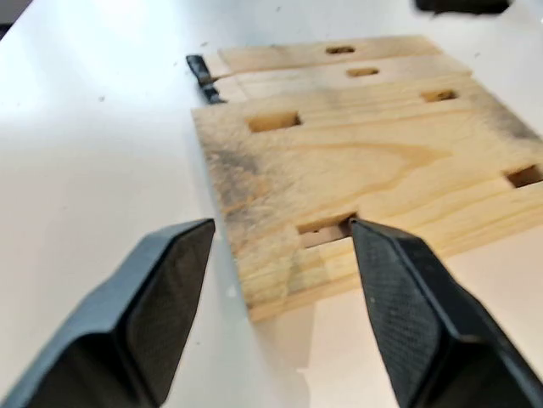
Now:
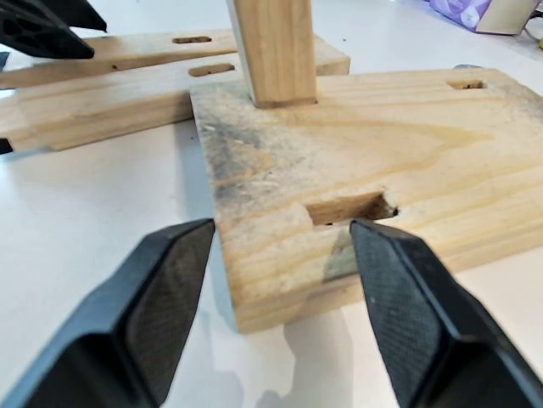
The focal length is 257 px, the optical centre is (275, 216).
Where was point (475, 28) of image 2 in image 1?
out of view
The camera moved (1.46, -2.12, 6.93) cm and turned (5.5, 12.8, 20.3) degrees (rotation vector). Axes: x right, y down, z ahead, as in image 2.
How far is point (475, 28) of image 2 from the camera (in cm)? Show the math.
Match in image 1: out of view, so can't triangulate
Depth: about 36.9 cm
